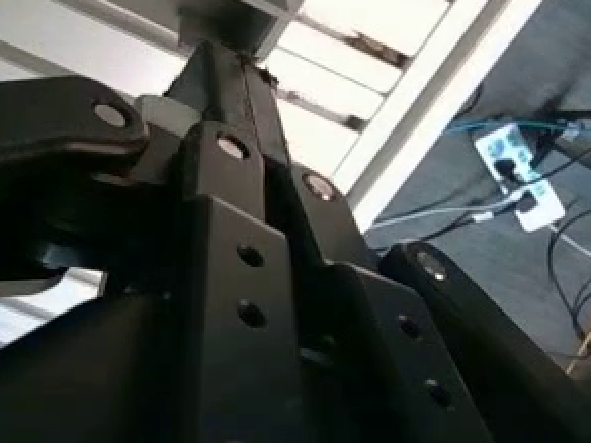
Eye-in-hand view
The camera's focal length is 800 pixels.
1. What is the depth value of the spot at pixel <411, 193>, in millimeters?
1484 millimetres
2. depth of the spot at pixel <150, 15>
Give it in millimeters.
358 millimetres
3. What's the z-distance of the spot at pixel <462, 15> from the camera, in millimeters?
380 millimetres
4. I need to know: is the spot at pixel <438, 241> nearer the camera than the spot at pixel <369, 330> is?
no
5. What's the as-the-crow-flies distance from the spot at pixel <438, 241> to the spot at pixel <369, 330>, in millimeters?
1485 millimetres
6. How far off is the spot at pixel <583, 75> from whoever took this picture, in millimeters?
1363 millimetres
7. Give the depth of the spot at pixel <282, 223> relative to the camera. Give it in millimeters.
122 millimetres
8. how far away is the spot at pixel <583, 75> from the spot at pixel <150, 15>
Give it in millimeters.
1146 millimetres
